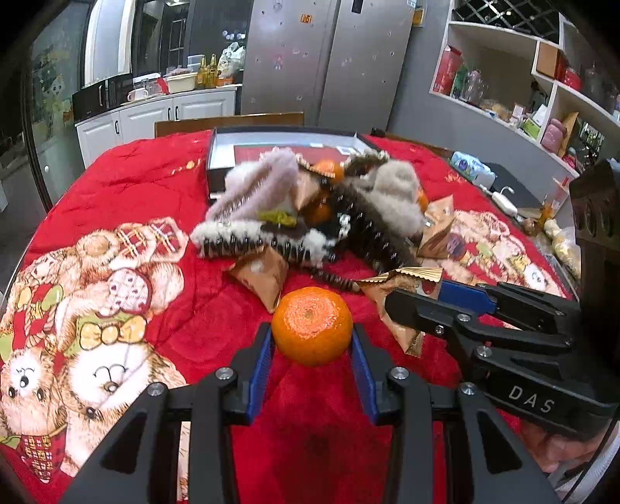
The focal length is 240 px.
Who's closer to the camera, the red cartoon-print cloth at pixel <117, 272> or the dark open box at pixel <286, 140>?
the red cartoon-print cloth
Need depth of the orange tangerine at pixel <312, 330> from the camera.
3.8 in
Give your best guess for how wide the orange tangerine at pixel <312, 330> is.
1.5 in
